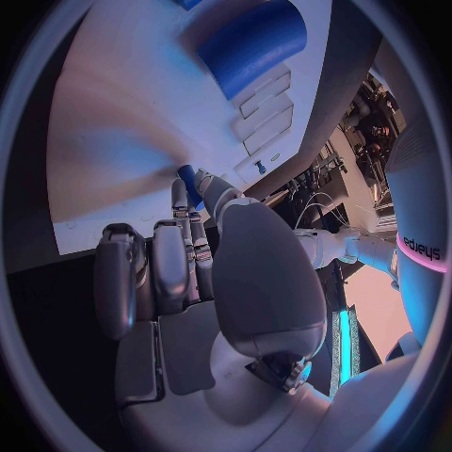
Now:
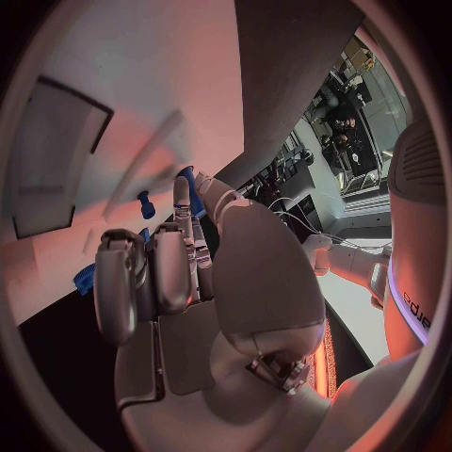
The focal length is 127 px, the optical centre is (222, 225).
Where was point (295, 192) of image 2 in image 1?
[329, 199]
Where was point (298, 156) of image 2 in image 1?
[332, 164]
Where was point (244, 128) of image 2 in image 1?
[302, 138]
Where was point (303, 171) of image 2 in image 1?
[337, 179]
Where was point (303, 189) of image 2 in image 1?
[337, 197]
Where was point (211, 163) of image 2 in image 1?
[283, 156]
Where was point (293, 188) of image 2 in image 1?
[327, 195]
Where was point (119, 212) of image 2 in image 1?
[244, 167]
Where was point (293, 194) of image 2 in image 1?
[327, 201]
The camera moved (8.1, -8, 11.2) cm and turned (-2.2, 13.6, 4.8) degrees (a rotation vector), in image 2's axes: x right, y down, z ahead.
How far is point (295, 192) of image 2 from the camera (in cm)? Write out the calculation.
Match in image 1: (329, 199)
Lens distortion: too large to triangulate
Depth by eye: about 135.8 cm
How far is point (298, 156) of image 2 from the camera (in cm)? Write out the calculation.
Match in image 1: (332, 164)
Lens distortion: too large to triangulate
Depth by eye: about 129.0 cm
